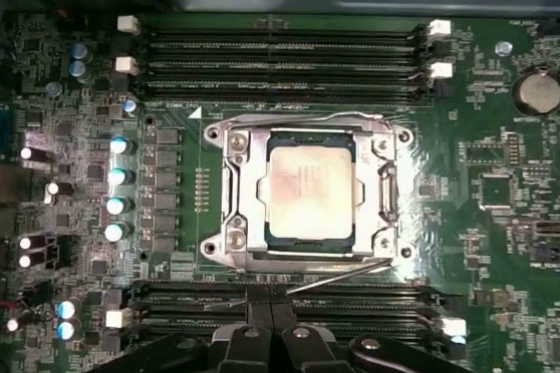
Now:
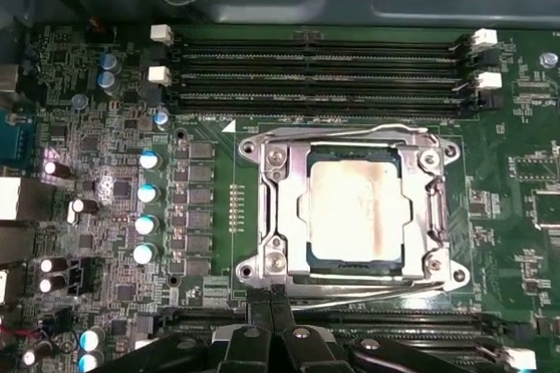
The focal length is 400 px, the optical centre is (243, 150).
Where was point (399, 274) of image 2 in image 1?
[350, 251]
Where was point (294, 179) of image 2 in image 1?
[255, 164]
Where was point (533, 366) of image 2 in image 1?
[464, 332]
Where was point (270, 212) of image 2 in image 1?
[232, 193]
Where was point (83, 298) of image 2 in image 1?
[62, 272]
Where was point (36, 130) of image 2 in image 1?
[13, 117]
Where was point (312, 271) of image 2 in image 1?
[270, 248]
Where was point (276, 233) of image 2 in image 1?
[237, 213]
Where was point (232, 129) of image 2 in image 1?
[198, 115]
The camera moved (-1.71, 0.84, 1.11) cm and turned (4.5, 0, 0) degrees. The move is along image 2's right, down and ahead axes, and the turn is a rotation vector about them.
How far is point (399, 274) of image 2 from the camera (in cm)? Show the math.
In image 1: (350, 251)
Lens distortion: small
With the camera's turn undone = (350, 251) rotated by (-4.5, 0, 0) degrees = (353, 285)
Shift in x = 353 - 399 = -46 px
Pixels from centre = 353 - 243 = 110 px
Depth = (focal length * move right - pixels from centre * move ahead) / shift = (400 * (-1.71) - 110 * 1.11) / (-46) = (-684 - 122.1) / (-46) = -806.1 / (-46) = 17.5 cm
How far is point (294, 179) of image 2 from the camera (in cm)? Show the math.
In image 1: (255, 164)
Lens distortion: small
With the camera's turn undone = (255, 164) rotated by (-4.5, 0, 0) degrees = (255, 196)
Shift in x = 255 - 294 = -39 px
Pixels from centre = 255 - 243 = 12 px
Depth = (focal length * move right - pixels from centre * move ahead) / shift = (400 * (-1.71) - 12 * 1.11) / (-39) = (-684 - 13.32) / (-39) = -697.32 / (-39) = 17.9 cm
